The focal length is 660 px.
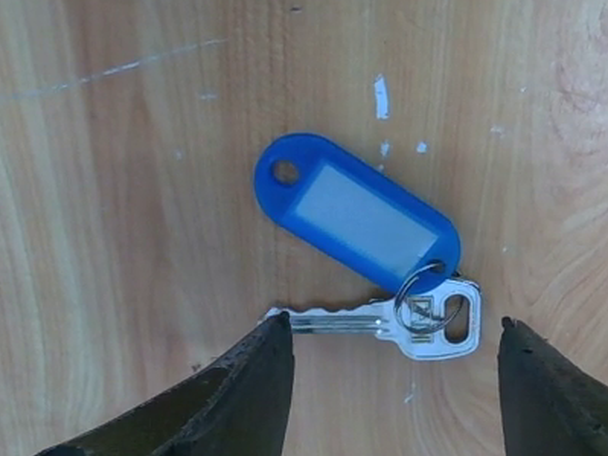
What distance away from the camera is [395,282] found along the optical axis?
5.70 inches

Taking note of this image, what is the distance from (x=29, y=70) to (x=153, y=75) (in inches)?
0.97

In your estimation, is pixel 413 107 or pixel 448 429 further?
pixel 448 429

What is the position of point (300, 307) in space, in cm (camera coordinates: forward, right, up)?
(16.0, 0.0, -1.9)

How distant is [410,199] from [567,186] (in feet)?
0.11

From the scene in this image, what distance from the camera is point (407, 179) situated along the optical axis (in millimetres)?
140

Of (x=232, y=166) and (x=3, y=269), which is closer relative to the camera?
(x=232, y=166)

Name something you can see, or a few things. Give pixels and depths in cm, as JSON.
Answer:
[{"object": "blue key", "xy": [355, 208], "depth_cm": 13.8}]

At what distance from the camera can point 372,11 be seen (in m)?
0.12

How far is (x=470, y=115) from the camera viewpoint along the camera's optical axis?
0.13 meters

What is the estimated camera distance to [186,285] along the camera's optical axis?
0.16 metres

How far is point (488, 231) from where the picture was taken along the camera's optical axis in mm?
144

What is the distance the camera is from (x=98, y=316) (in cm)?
16.9

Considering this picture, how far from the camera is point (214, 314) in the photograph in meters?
0.17

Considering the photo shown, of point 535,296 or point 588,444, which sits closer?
point 588,444

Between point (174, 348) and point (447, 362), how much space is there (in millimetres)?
69

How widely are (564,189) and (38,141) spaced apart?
0.368 ft

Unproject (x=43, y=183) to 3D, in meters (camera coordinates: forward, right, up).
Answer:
(0.153, -0.056, 0.009)
